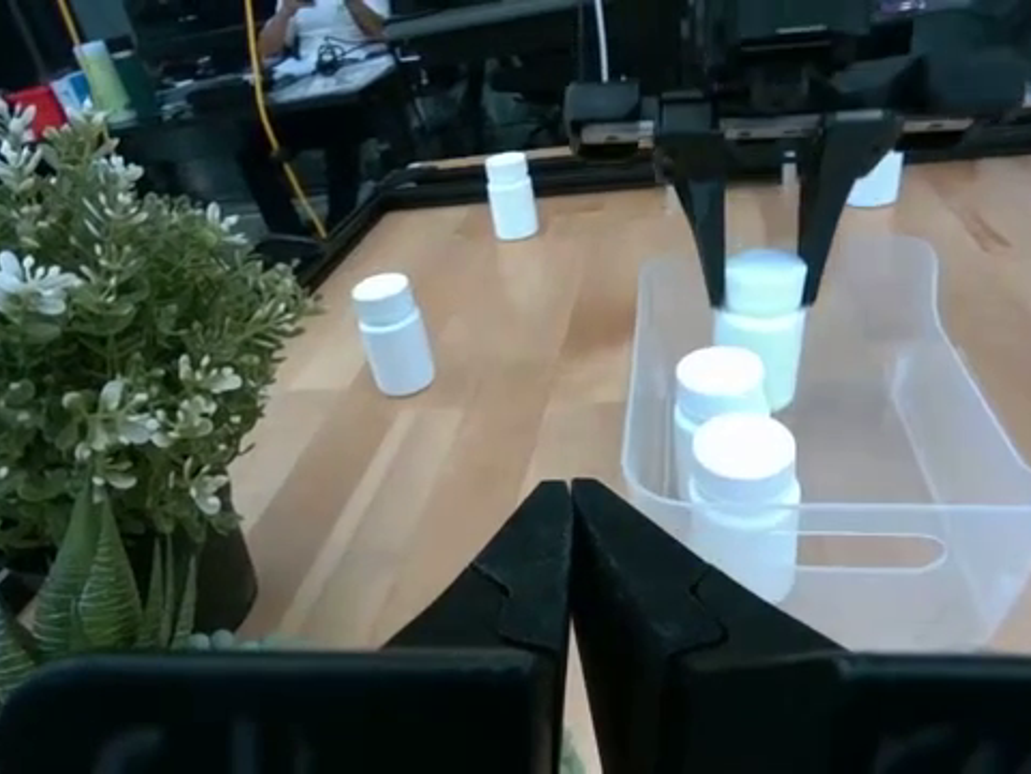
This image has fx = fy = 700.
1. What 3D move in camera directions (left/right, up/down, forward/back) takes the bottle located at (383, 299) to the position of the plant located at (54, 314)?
left: 5.4 cm, down: 3.5 cm and back: 22.9 cm
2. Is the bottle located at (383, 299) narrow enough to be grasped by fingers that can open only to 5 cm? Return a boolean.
true
